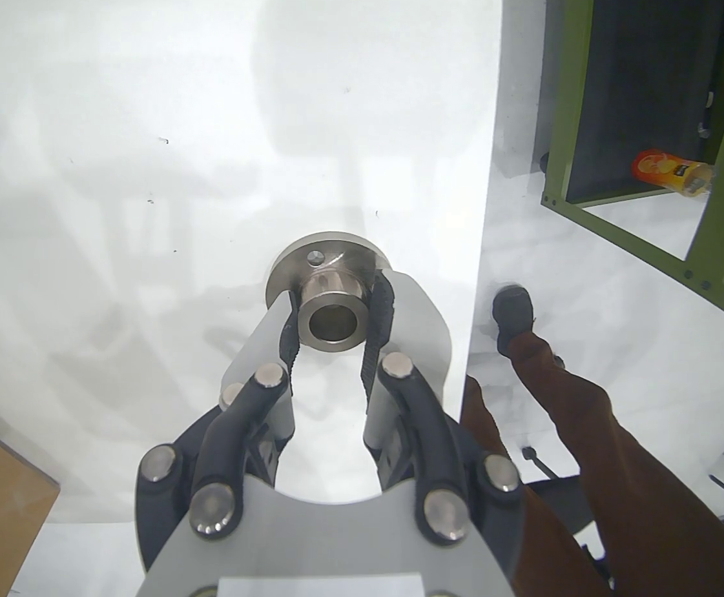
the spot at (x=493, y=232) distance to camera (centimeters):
81.9
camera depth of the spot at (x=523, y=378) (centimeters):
87.3
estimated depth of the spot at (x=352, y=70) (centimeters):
9.1
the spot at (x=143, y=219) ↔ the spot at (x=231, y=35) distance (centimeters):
6.9
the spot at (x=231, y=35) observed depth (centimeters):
8.2
